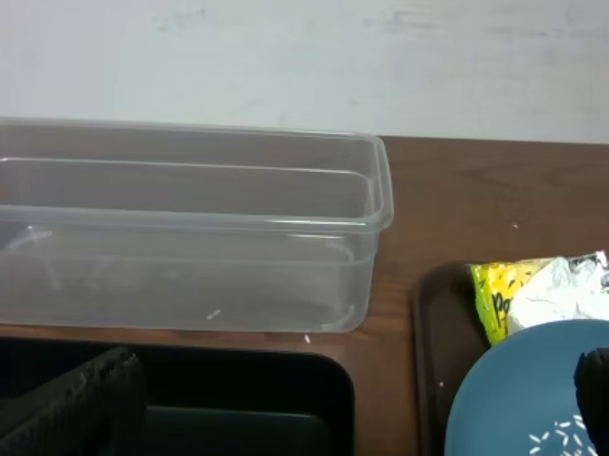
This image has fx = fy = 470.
Question: Operator check: the large blue bowl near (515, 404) left or right of TCP?
Answer: right

Question: How far ahead of your fingertips is the large blue bowl, counting only the way the gripper faces?
Answer: about 113 mm

Question: by how far is the large blue bowl above or below the gripper axis in the wrist cam image
Answer: down by 138 mm

